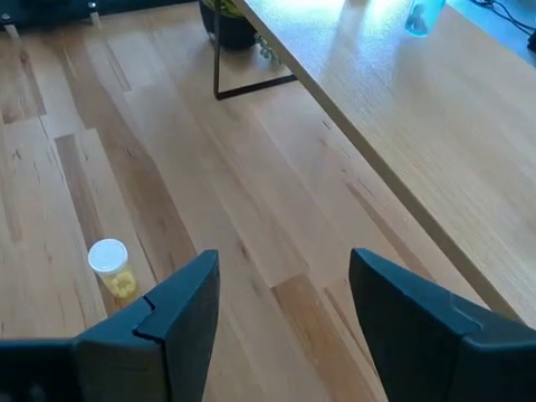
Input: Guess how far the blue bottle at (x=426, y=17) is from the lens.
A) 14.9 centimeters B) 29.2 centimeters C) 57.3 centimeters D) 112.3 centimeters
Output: B
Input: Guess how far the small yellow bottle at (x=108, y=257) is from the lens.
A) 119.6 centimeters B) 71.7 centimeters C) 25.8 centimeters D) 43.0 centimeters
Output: C
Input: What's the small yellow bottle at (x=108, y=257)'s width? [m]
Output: 0.022 meters
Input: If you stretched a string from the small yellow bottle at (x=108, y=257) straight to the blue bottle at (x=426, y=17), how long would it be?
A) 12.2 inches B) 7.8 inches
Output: A
